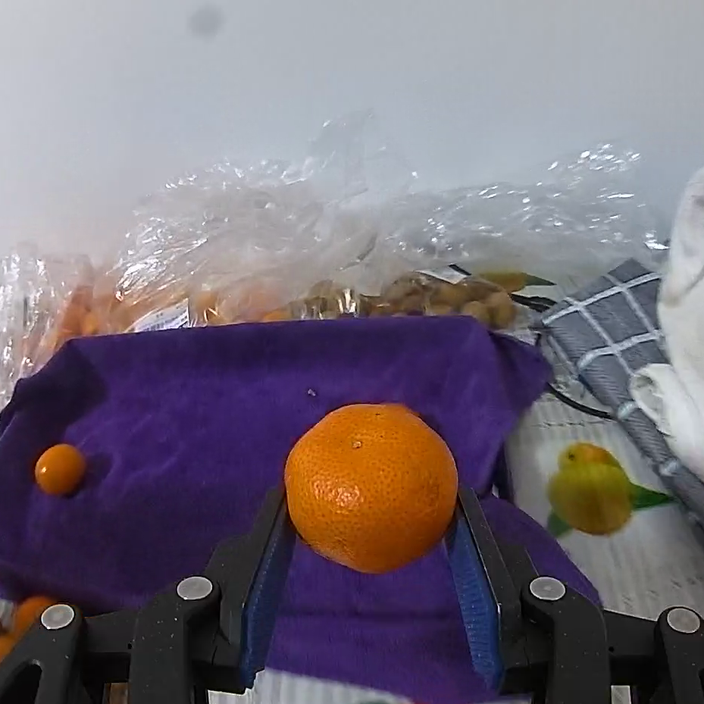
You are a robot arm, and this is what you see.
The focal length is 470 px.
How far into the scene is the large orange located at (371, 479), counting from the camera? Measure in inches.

Close to 3.8 in.

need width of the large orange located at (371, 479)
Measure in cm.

Approximately 3.8 cm.

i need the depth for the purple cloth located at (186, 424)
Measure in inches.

Close to 11.6 in.

